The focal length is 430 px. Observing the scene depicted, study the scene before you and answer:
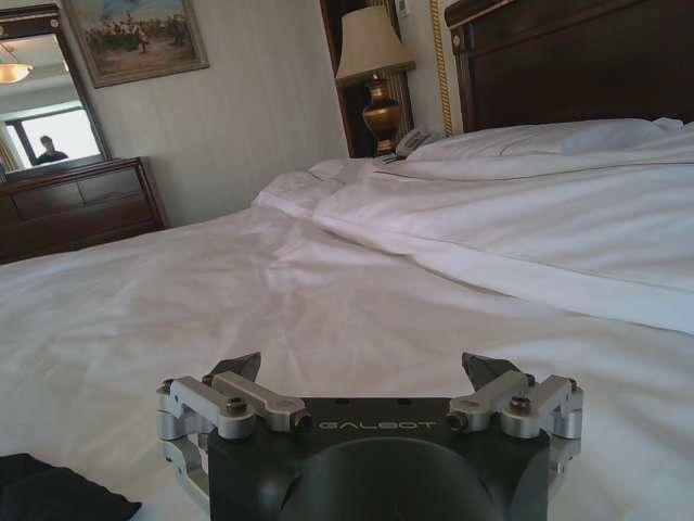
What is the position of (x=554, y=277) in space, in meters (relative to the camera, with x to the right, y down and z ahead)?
(0.210, 0.014, 0.417)

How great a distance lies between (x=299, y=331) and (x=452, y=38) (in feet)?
5.61

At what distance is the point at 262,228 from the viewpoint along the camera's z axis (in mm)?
1063

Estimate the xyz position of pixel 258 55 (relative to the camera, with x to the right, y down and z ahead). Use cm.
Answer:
(-62.5, -155.5, 317.0)

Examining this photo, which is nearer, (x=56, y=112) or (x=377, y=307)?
(x=377, y=307)

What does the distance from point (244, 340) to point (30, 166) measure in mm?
3143

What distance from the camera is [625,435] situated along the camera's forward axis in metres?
0.26

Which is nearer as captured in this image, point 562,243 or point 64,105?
point 562,243

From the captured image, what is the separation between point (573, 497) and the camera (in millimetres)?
243

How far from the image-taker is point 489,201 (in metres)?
0.54

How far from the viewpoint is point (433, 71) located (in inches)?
82.47

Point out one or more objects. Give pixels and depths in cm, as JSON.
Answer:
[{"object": "shirt", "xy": [54, 495], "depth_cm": 31.5}]

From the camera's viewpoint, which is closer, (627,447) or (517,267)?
(627,447)

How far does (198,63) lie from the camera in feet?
9.99

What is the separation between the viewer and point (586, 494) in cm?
24.2

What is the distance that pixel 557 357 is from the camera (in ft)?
1.13

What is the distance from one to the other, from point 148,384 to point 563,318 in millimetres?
446

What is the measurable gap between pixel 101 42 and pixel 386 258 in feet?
10.20
